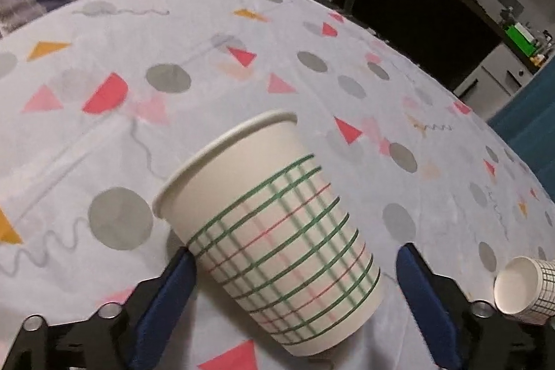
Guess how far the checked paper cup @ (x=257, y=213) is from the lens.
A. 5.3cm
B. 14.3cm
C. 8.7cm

C. 8.7cm

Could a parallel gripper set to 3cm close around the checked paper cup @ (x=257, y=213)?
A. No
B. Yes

A. No

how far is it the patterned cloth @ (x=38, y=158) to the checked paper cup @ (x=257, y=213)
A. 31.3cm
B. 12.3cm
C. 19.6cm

B. 12.3cm

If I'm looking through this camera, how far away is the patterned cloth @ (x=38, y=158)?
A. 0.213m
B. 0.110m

B. 0.110m

